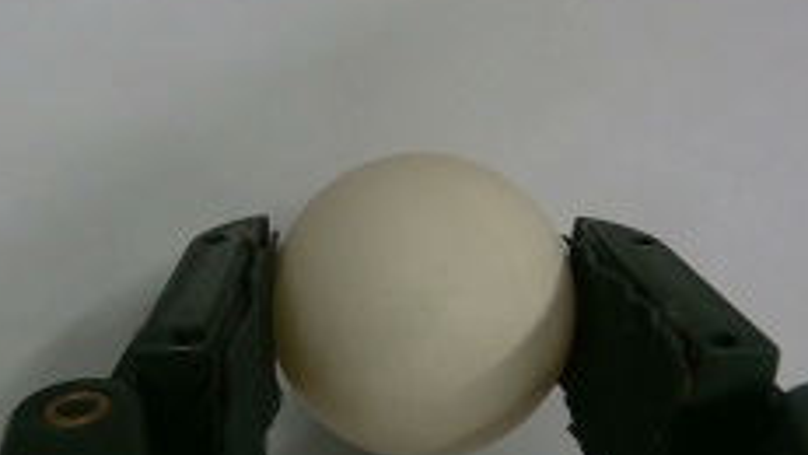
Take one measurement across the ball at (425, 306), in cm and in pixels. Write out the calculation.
Actual size ≈ 3.6 cm
Edges: (274, 306), (571, 306)
Size in pixels = 571 - 274 = 297 px
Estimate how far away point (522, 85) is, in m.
0.158
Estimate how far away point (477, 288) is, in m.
0.080
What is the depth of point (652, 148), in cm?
15.5
